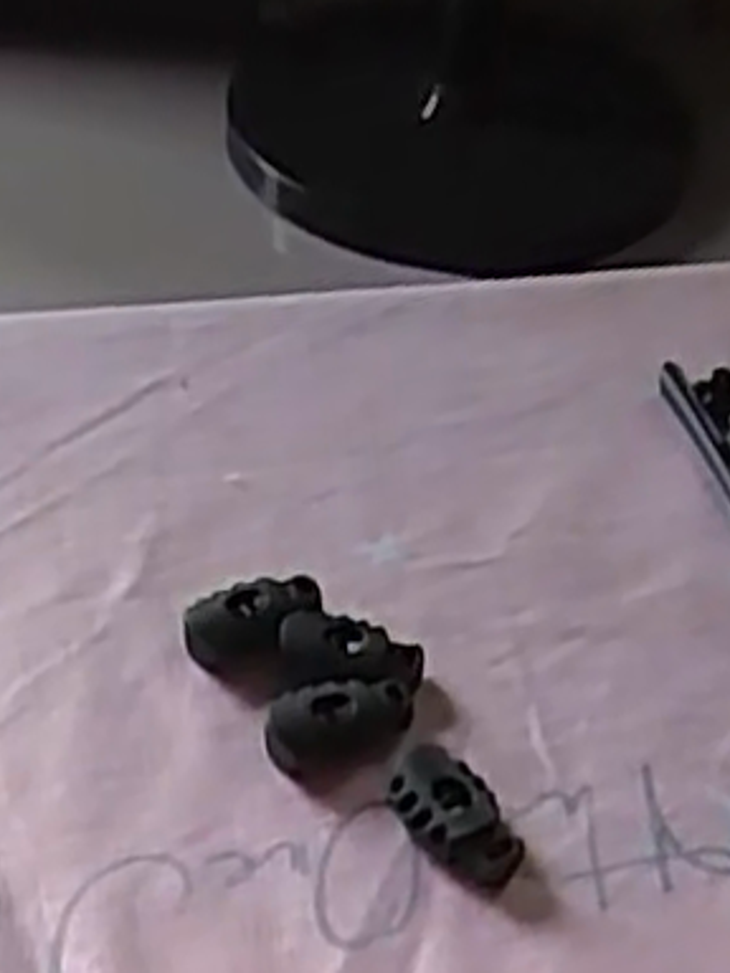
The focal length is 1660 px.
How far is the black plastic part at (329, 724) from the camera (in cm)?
31.9
